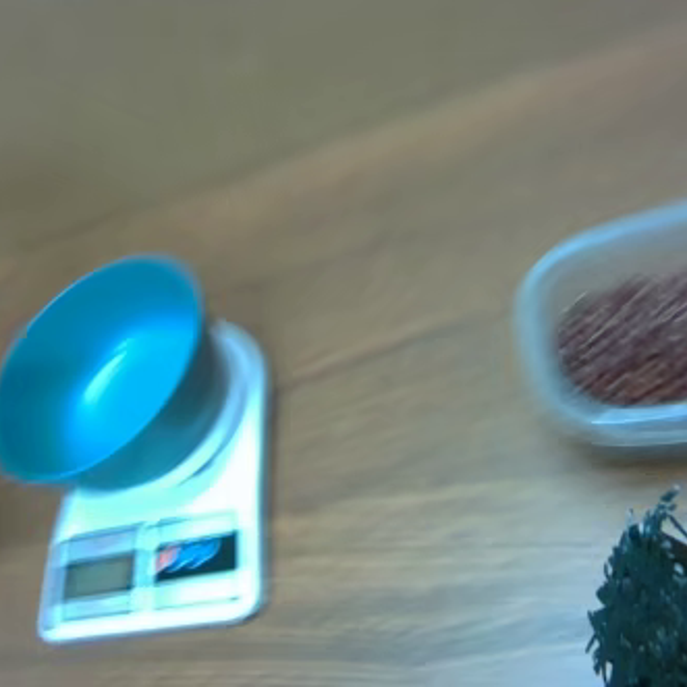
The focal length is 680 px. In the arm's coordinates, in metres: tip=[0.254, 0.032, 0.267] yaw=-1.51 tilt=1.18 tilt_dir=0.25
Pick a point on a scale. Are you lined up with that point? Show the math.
Scale: pixel (156, 548)
Going straight down, the gripper lands: below the picture
Error right in the picture ≈ -0.212 m
Error up in the picture ≈ 0.125 m
Picture right, in the arm's axes = (cos(yaw), sin(yaw)) = (cos(-1.51), sin(-1.51)) = (0.061, -0.998)
Picture up, in the arm's axes = (-sin(yaw), cos(yaw)) = (0.998, 0.061)
Move = error right × picture right + error up × picture up = -0.212 × (0.061, -0.998) + 0.125 × (0.998, 0.061) = (0.112, 0.219) m
Goal = tip + move = (0.254, 0.032) + (0.112, 0.219) = (0.366, 0.251) m
Length of the move = √(0.112² + 0.219²) = 0.246 m
Lined up (within 0.02 m)? 0.246 ≥ 0.02, so no
